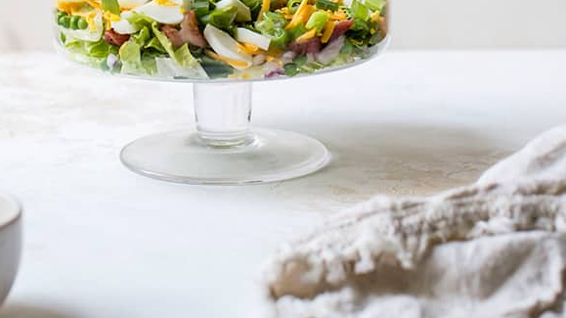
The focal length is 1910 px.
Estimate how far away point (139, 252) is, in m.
1.022
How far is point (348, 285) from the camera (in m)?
0.939
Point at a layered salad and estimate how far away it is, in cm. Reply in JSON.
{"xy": [220, 11], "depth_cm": 108.8}
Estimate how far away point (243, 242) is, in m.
1.035
